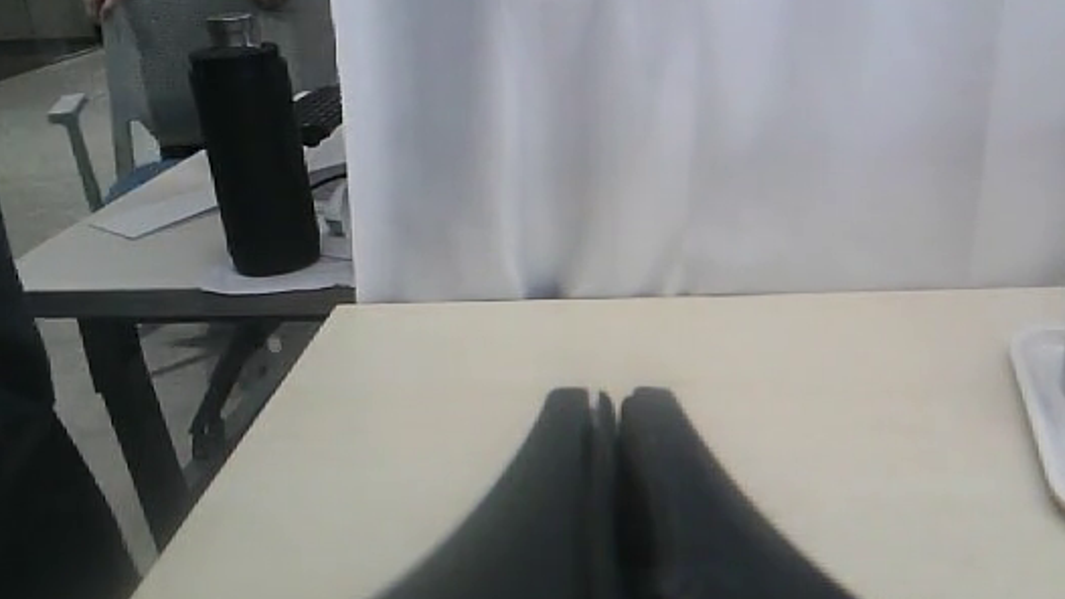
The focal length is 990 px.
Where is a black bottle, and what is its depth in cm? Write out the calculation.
Location: (243, 92)
Opposite edges: (226, 16), (283, 271)
Span in the image = sqrt((283 - 226)^2 + (271 - 16)^2) = 261 px
Actual span ≈ 20.2 cm
Distance = focal length * actual span / span in the image = 990 * 20.2 / 261 = 76.6 cm
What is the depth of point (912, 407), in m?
0.56
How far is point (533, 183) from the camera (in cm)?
68.3
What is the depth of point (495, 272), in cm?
71.1
